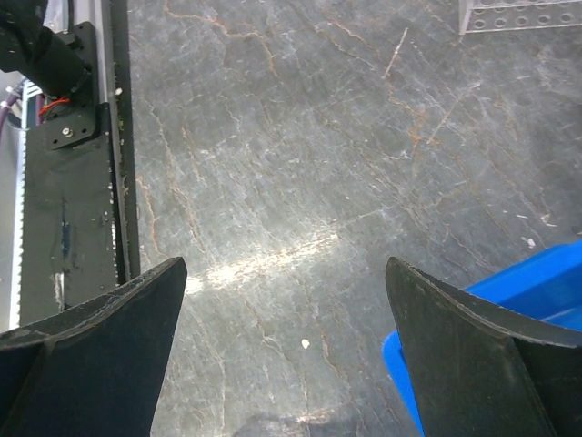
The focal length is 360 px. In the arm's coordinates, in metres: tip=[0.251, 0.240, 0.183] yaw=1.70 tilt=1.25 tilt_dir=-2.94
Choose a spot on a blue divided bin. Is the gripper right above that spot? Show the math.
Blue divided bin: at (540, 287)
Where the gripper would land: (326, 314)
Offset right in the image: about 0.135 m
Offset up in the image: about 0.003 m
Image right, in the arm's axes = (cos(yaw), sin(yaw)) = (cos(1.70), sin(1.70)) = (-0.129, 0.992)
Image up, in the arm's axes = (-sin(yaw), cos(yaw)) = (-0.992, -0.129)
Move = offset right * image right + offset up * image up = 0.135 * (-0.129, 0.992) + 0.003 * (-0.992, -0.129) = (-0.020, 0.134) m
Goal = tip + move = (0.251, 0.240) + (-0.020, 0.134) = (0.231, 0.374) m
Length of the move = sqrt((-0.020)^2 + 0.134^2) = 0.135 m
Lined up (within 0.02 m)? 0.135 >= 0.02, so no
